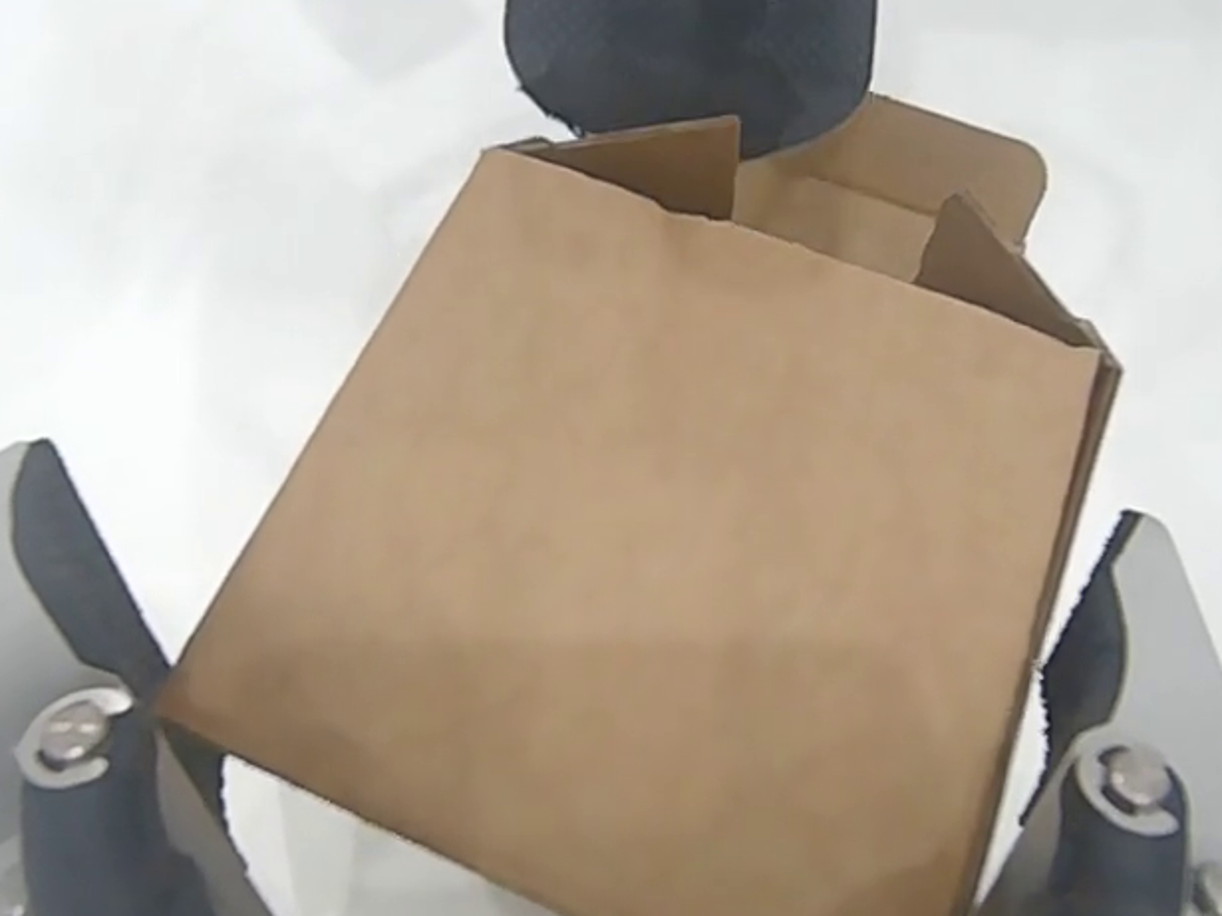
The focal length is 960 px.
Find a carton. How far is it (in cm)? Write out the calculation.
Position in the image: (664, 577)
Edges: (348, 376), (1022, 698)
Size in pixels = sqrt((1022 - 348)**2 + (698 - 376)**2) = 747 px
True size ~ 8.0 cm
Depth = focal length * true size / size in pixels = 960 * 8.0 / 747 = 10.3 cm
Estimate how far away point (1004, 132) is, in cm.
23.1
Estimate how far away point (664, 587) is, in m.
0.10
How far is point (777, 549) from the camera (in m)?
0.10
